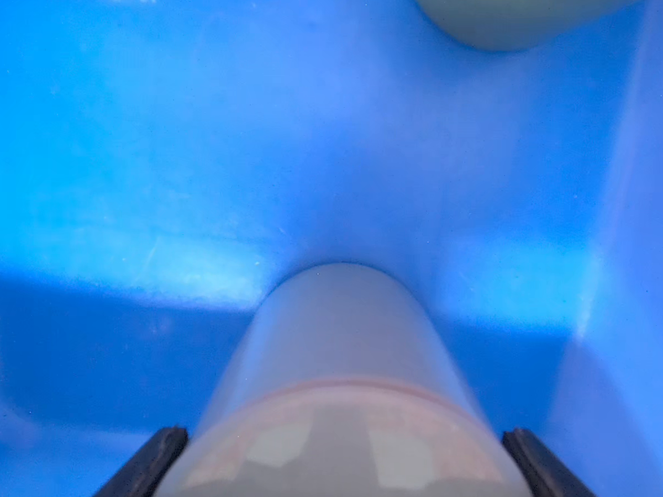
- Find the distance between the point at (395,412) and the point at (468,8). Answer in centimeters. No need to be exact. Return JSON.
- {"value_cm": 10}
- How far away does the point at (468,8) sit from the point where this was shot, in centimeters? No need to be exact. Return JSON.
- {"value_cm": 10}
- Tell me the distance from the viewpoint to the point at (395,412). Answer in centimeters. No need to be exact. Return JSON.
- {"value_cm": 7}
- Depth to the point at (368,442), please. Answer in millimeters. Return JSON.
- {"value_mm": 67}
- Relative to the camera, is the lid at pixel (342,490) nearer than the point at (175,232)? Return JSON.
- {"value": true}
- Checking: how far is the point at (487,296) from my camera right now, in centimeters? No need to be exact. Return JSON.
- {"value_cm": 15}
